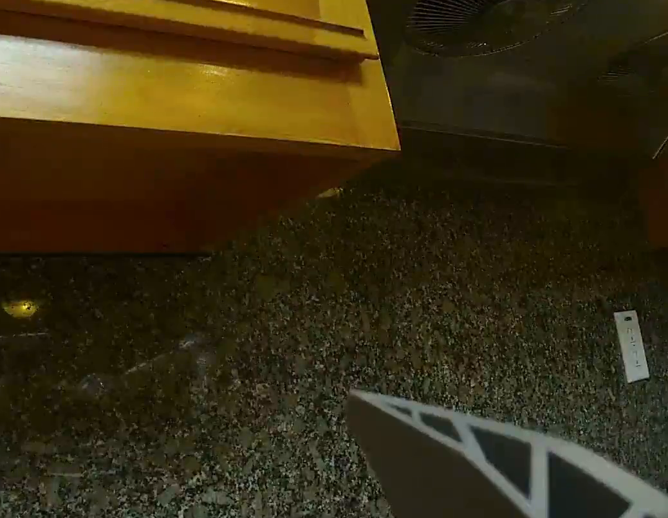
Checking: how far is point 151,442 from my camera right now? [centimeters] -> 56.4 cm from the camera.
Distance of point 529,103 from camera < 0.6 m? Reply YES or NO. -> NO
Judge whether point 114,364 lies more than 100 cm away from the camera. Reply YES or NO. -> NO
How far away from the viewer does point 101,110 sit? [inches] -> About 12.2 in from the camera.
